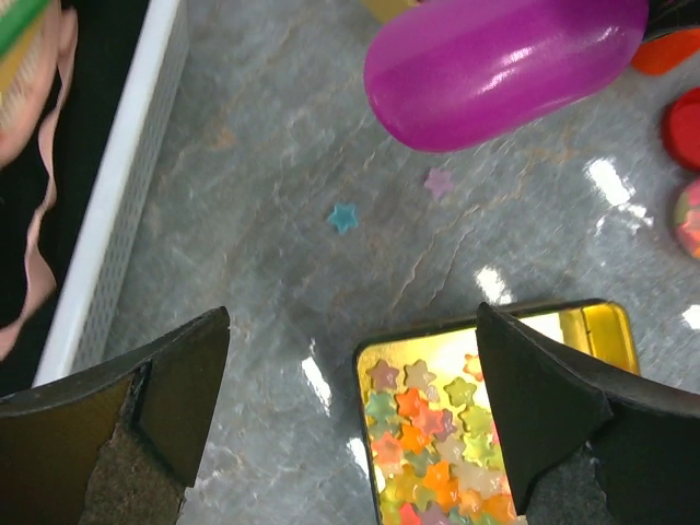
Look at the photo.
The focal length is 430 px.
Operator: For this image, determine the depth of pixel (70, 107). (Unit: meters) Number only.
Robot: 0.239
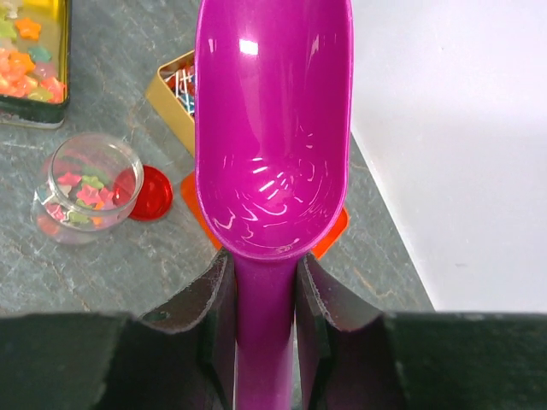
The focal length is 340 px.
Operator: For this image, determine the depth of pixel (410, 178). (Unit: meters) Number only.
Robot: 0.631
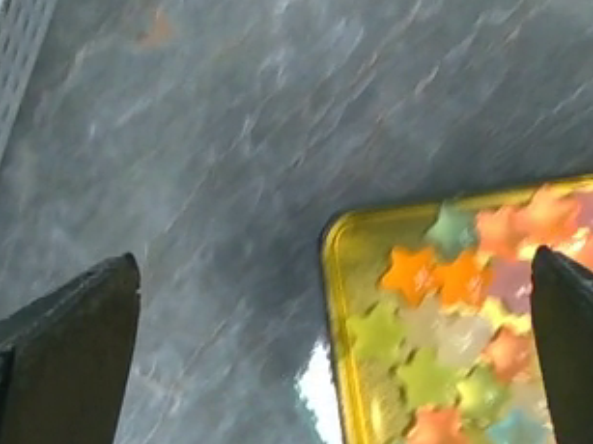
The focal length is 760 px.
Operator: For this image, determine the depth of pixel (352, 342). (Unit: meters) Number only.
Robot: 0.281
